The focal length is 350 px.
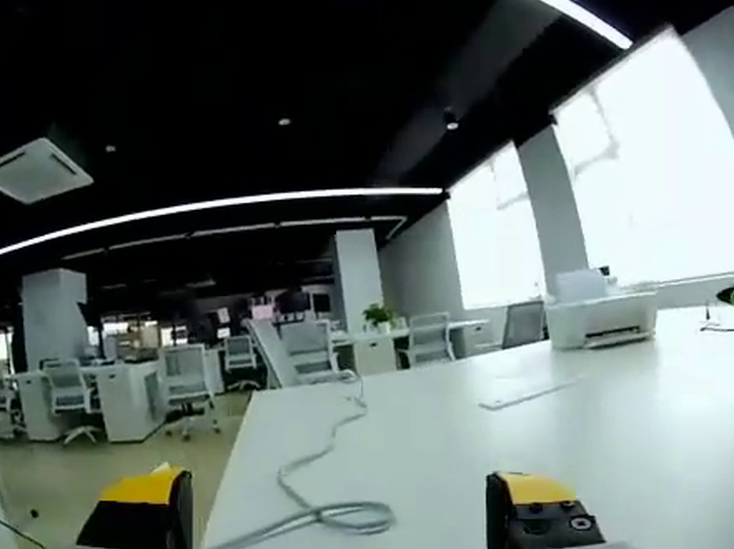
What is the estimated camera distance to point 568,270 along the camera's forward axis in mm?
2935

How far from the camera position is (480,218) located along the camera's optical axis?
4.36 meters

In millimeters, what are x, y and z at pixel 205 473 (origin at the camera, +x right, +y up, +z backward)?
(-1095, -1351, -1929)

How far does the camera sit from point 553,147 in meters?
2.91

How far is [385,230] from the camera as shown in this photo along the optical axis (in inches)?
255.02

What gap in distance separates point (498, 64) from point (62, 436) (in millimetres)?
5380

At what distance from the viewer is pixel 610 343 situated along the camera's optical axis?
911mm

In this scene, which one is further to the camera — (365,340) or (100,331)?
(100,331)

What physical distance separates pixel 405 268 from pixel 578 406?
5832 millimetres

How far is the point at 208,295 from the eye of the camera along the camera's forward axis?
16.942ft

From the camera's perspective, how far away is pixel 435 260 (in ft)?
18.04

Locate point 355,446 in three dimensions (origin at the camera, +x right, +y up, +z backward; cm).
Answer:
(-1.4, -25.6, -47.7)

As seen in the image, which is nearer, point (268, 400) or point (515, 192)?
point (268, 400)

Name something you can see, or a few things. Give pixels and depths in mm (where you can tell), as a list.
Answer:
- thin flat white strip (526, 395): 605 mm
- white printer (605, 315): 973 mm
- white table (643, 464)
- grey cable (337, 511)

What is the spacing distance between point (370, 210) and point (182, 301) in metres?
3.23

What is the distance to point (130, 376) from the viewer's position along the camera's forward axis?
2.65m

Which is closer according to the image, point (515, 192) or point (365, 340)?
point (365, 340)

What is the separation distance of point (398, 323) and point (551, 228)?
1.98 metres
